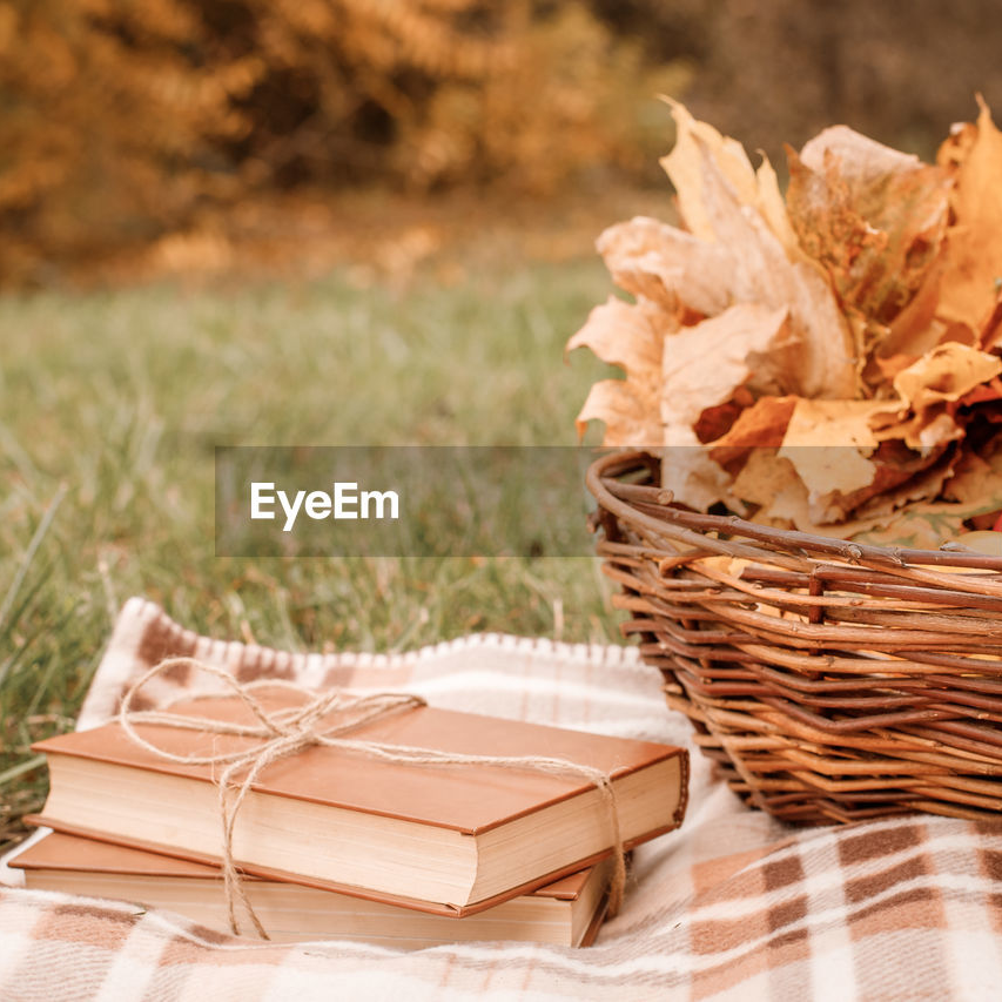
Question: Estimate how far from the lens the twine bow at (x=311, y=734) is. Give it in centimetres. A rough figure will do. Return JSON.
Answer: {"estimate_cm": 77}

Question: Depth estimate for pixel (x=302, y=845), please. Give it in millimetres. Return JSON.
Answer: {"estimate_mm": 739}

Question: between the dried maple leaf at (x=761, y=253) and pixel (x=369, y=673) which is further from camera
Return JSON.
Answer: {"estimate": "pixel (x=369, y=673)"}

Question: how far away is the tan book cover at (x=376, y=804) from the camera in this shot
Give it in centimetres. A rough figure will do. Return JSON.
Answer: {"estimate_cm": 72}

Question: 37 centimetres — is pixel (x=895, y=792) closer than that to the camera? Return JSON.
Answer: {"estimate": false}

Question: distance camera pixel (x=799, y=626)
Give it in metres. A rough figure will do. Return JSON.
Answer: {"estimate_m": 0.70}

